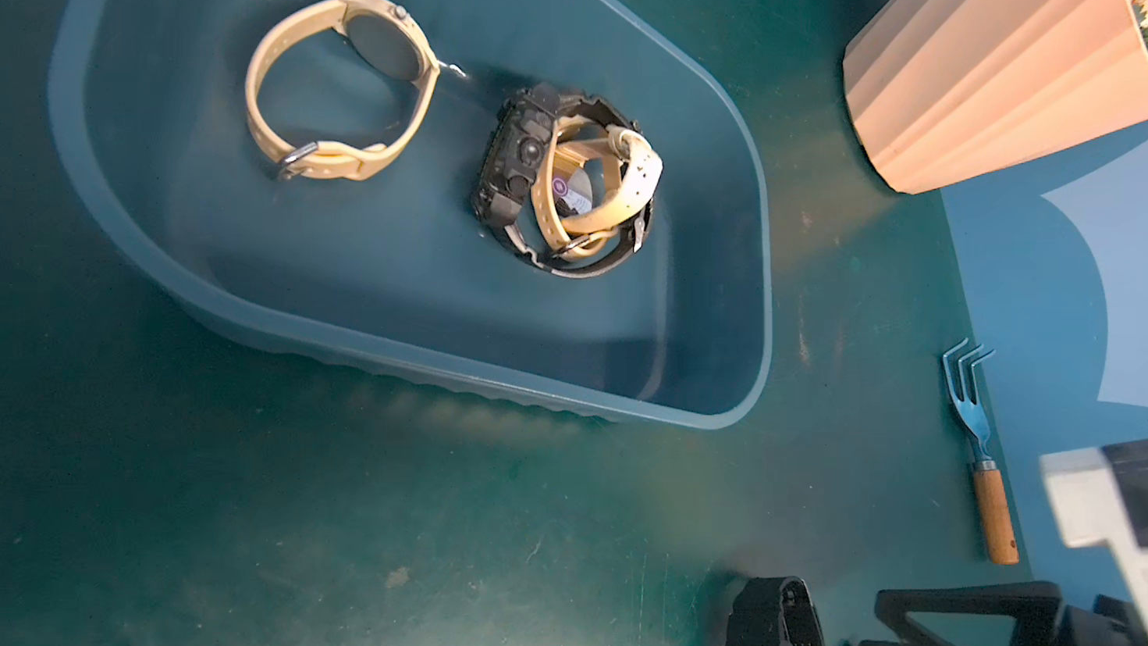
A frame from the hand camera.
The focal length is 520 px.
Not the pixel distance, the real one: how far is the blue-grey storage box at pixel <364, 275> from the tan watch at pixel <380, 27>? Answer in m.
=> They're about 0.09 metres apart.
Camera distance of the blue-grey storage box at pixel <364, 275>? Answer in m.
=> 0.20 metres, roughly.
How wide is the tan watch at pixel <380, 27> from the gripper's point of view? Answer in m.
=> Around 0.07 metres, I'd say.
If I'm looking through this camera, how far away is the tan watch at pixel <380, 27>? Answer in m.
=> About 0.20 metres from the camera.
